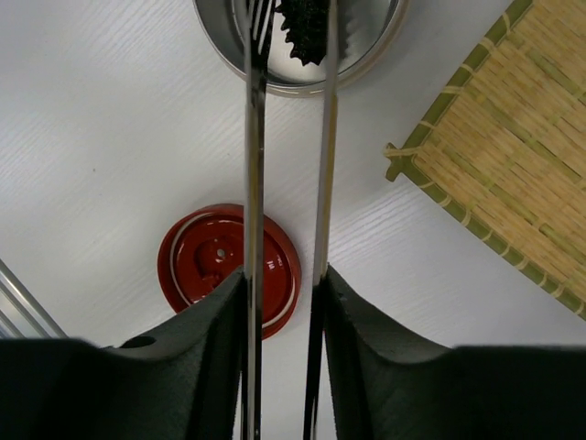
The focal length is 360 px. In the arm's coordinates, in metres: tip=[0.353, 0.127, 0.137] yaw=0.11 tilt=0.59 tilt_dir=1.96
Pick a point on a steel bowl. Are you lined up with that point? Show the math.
Steel bowl: at (369, 22)
Where the gripper would land: (316, 200)
Offset right in the image ≈ 0.030 m
Offset up in the image ≈ 0.114 m
Image right, in the arm's axes = (cos(yaw), sin(yaw)) = (cos(0.11), sin(0.11)) = (0.994, 0.110)
Image up, in the arm's axes = (-sin(yaw), cos(yaw)) = (-0.110, 0.994)
Move = offset right · image right + offset up · image up = 0.030 · (0.994, 0.110) + 0.114 · (-0.110, 0.994) = (0.017, 0.117) m
Goal = tip + move = (0.353, 0.127) + (0.017, 0.117) = (0.370, 0.244) m
Distance to move = √(0.017² + 0.117²) = 0.118 m
Lined up (within 0.02 m)? 0.118 ≥ 0.02, so no
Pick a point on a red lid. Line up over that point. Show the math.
Red lid: at (202, 247)
Where the gripper would land: (316, 200)
Offset right in the image ≈ -0.090 m
Offset up in the image ≈ -0.043 m
Image right, in the arm's axes = (cos(yaw), sin(yaw)) = (cos(0.11), sin(0.11)) = (0.994, 0.110)
Image up, in the arm's axes = (-sin(yaw), cos(yaw)) = (-0.110, 0.994)
Move = offset right · image right + offset up · image up = -0.090 · (0.994, 0.110) + (-0.043) · (-0.110, 0.994) = (-0.085, -0.053) m
Goal = tip + move = (0.353, 0.127) + (-0.085, -0.053) = (0.268, 0.074) m
Distance to move = √((-0.085)² + (-0.053)²) = 0.100 m
Lined up before the move (within 0.02 m)? 0.100 ≥ 0.02, so no
